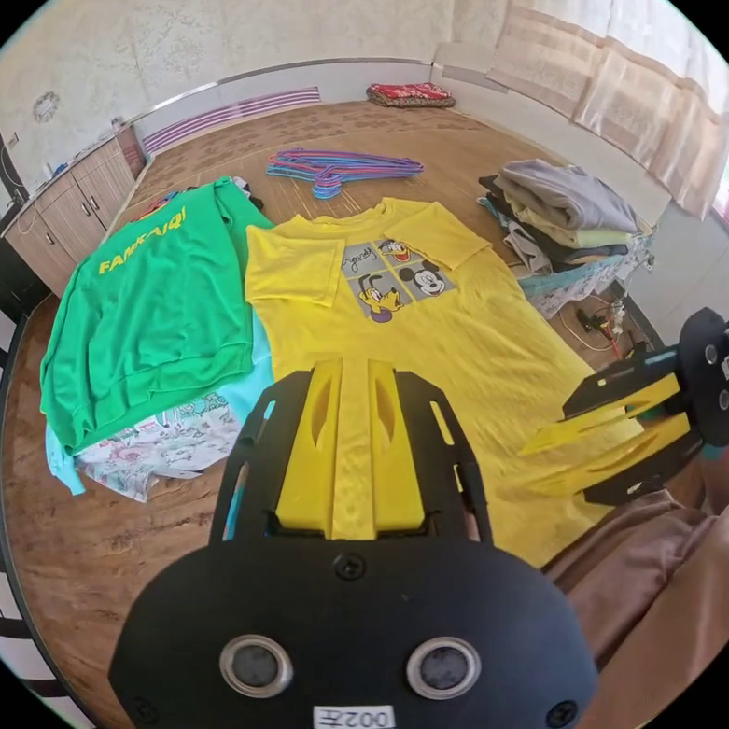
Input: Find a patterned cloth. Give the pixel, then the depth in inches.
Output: <161, 451>, 20.5 in
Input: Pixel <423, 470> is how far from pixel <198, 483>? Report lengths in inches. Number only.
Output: 49.2
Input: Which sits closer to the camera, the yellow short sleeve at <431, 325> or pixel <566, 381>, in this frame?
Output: pixel <566, 381>
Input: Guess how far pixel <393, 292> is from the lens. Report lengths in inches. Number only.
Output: 20.7
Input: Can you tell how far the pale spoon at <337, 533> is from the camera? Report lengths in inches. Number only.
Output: Pale spoon not found.
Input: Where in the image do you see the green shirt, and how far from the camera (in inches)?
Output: <155, 304>, 19.1 in
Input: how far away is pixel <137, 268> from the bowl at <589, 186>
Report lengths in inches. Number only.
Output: No bowl visible.
